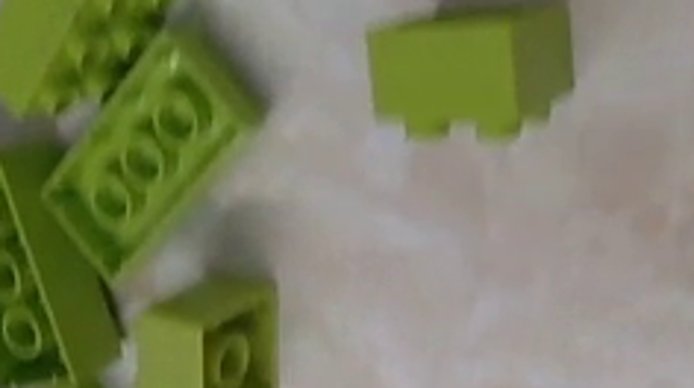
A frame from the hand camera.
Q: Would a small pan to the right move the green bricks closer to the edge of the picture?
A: Yes.
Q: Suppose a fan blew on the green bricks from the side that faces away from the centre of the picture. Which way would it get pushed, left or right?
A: Right.
